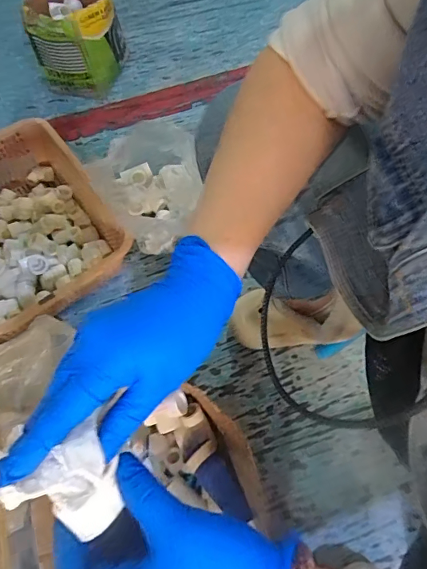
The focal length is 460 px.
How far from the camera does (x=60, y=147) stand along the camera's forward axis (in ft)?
3.318

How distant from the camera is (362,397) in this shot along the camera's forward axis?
77.8 centimetres

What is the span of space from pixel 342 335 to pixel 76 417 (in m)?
0.488

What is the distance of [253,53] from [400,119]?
1.134 metres

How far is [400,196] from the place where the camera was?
0.258 metres

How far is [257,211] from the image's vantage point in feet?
1.040

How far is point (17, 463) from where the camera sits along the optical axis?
25.7 cm

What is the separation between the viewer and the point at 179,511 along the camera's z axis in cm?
27.9

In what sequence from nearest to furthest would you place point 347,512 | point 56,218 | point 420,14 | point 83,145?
point 420,14 < point 347,512 < point 56,218 < point 83,145

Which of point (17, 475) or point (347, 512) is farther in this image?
point (347, 512)

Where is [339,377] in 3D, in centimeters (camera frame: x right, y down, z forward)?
(21.1, 14.9, 79.8)

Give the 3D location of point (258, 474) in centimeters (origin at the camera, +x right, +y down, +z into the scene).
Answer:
(6.8, 27.8, 74.4)

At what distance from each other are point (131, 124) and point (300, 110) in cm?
89.3

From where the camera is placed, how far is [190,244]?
11.99 inches

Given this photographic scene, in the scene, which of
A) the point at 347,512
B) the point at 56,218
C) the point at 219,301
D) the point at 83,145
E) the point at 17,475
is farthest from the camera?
the point at 83,145

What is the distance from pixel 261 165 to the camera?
317 mm

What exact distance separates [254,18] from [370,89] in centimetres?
123.0

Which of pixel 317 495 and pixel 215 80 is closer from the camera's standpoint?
pixel 317 495

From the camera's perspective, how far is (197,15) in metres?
1.325

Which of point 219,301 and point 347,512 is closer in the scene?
point 219,301

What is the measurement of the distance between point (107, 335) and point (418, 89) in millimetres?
214

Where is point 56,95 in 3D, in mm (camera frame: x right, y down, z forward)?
(-423, -512, 1167)

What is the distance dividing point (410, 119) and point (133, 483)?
252 mm
